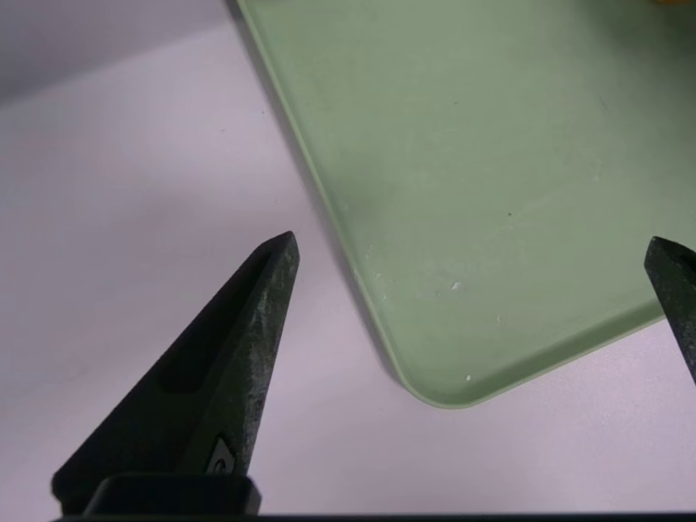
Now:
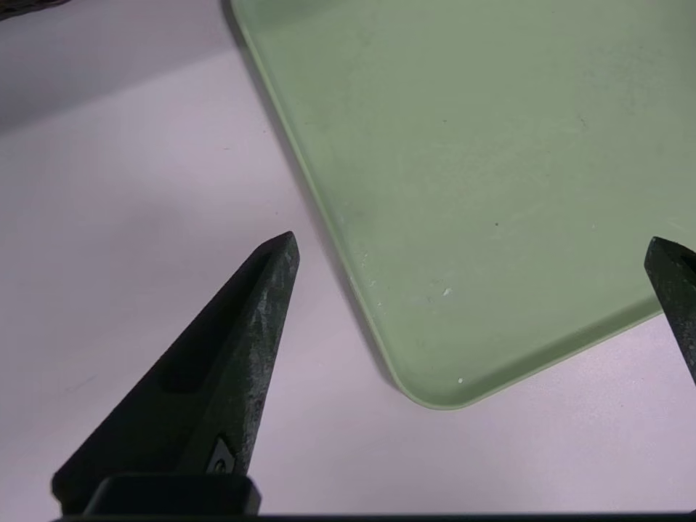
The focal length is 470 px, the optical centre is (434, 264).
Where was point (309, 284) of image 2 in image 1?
[311, 275]
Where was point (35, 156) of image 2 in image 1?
[21, 136]
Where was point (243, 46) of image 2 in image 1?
[240, 19]
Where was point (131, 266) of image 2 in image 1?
[124, 254]
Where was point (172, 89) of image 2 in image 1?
[165, 66]
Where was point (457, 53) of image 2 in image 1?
[471, 29]
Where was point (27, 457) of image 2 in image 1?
[20, 449]
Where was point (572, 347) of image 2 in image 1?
[586, 345]
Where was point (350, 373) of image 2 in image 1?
[353, 368]
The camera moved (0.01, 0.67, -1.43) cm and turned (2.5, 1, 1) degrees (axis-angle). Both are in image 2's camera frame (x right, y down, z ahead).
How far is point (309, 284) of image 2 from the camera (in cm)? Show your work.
In image 1: (311, 275)
Lens distortion: small
With the camera's turn undone = (311, 275) rotated by (-2.5, -1, -1) degrees = (302, 298)
Disparity in y = 298 - 284 = 14 px
Pixels from centre = 298 - 264 = 34 px
Depth = (focal length · move down - pixels from centre · move ahead) / disparity = (470 · 0.67 - 34 · (-1.43)) / 14 = (314.9 - (-48.62)) / 14 = 363.52 / 14 = 26.0 cm
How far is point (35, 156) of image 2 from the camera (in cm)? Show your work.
In image 1: (21, 136)
Lens distortion: small
With the camera's turn undone = (21, 136) rotated by (-2.5, -1, -1) degrees = (9, 163)
Disparity in x = 9 - 35 = -26 px
Pixels from centre = 9 - 434 = -425 px
Depth = (focal length · move right - pixels from centre · move ahead) / disparity = (470 · 0.01 - (-425) · (-1.43)) / (-26) = (4.7 - 607.75) / (-26) = -603.05 / (-26) = 23.2 cm
